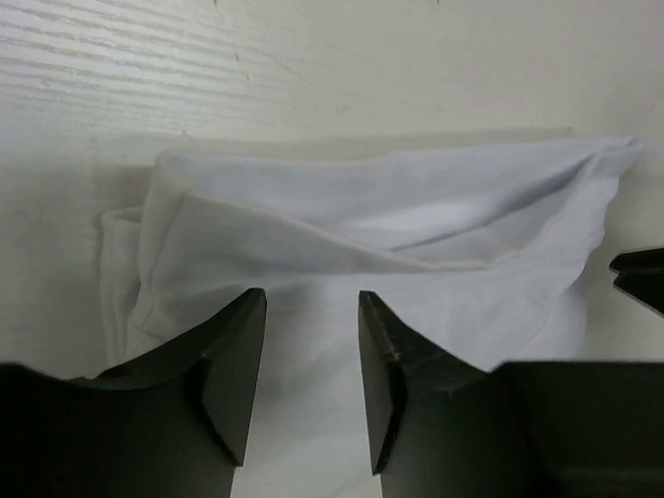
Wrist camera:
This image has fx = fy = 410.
depth from camera for the garment seen at (395, 239)
About 18.9 cm.
Are the camera and point (24, 355) more than 6 cm apart?
Yes.
Please estimate how far point (561, 104) lies from the garment seen at (395, 239).
About 15.4 cm.
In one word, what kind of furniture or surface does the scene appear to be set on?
Table
Which of the two, point (485, 25) or point (178, 67), is further from the camera?
Point (485, 25).
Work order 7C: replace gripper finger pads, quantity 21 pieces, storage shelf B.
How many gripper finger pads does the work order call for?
21 pieces
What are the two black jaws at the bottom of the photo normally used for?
Gripping and picking up objects
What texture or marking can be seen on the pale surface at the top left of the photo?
Fine wood-grain lines
